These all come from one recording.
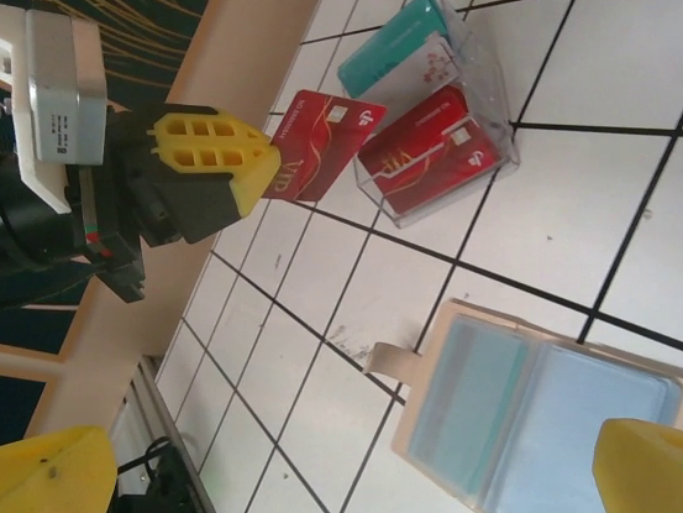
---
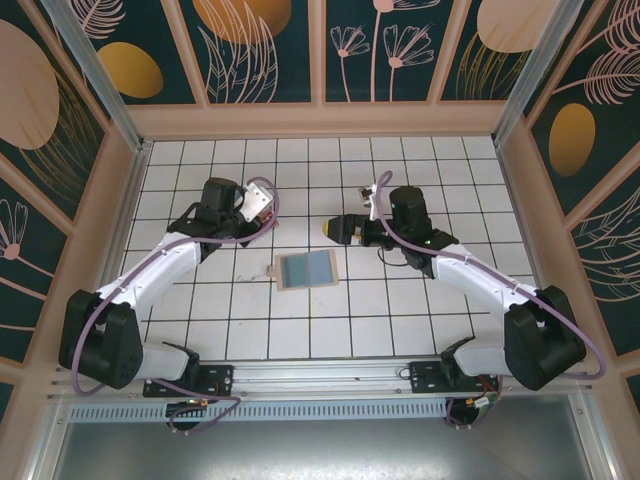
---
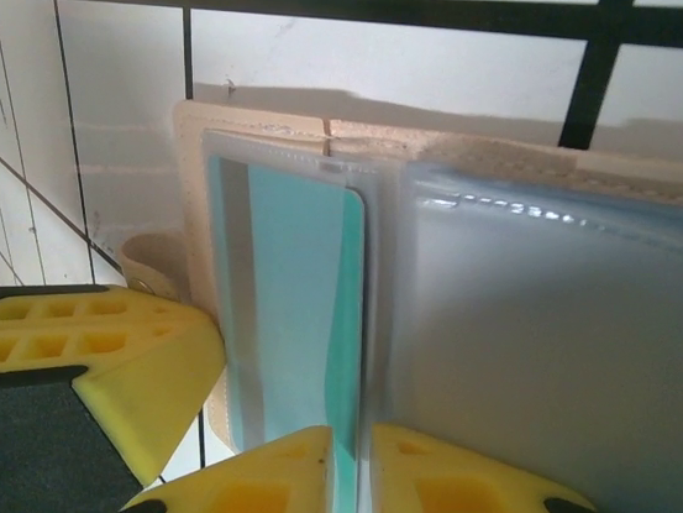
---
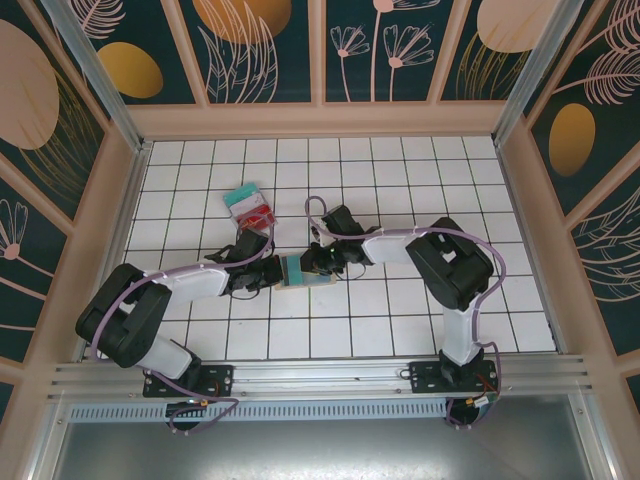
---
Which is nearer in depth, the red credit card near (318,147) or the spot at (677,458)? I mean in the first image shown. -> spot at (677,458)
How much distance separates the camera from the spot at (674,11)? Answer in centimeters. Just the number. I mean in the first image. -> 26.7
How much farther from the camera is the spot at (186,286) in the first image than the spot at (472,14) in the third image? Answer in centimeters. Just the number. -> 65.6
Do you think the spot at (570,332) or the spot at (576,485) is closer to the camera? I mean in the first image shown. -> spot at (576,485)
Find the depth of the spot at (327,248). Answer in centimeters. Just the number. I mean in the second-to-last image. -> 9.1
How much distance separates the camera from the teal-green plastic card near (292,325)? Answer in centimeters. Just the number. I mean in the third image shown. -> 10.6
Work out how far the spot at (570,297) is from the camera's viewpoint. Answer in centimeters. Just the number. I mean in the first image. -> 26.0
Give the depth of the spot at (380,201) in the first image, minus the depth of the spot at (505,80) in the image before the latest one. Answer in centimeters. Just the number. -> 31.2
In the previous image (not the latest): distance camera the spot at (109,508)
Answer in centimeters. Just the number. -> 11.4
